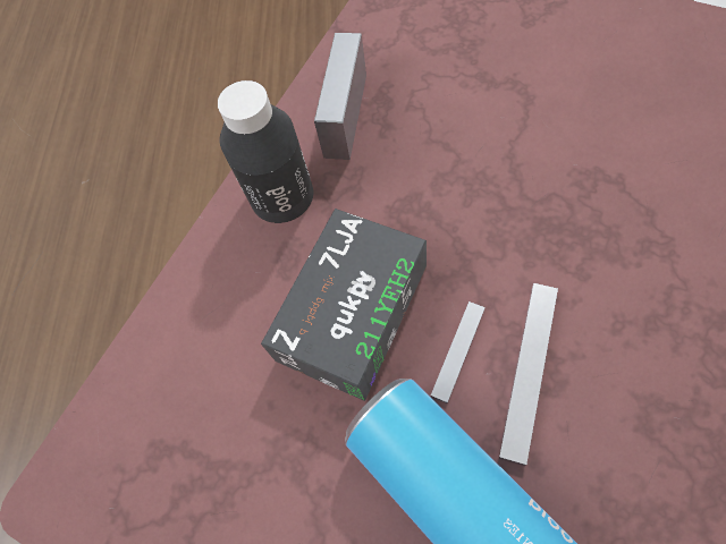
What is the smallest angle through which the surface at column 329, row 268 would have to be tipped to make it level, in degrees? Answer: 0
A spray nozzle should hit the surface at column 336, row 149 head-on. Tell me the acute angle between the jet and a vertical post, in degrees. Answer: 90
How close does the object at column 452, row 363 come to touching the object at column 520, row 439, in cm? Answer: 3
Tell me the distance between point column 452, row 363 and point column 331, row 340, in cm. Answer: 8
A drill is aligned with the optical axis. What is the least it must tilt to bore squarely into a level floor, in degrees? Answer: 26
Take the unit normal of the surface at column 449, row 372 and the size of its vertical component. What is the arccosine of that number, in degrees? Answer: 0
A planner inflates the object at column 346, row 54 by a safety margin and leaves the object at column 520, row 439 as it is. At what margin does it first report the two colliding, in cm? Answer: 17
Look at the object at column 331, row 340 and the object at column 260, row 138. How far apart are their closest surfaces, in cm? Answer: 4
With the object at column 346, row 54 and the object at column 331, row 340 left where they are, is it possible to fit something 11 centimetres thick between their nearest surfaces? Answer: no
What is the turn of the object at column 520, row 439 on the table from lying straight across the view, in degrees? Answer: 73
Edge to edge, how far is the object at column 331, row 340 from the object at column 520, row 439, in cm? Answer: 7
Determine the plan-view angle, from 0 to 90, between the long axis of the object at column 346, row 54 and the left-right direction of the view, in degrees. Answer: 81
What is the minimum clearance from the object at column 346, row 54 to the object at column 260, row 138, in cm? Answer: 2
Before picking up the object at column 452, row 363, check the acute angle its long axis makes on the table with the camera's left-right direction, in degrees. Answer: 65
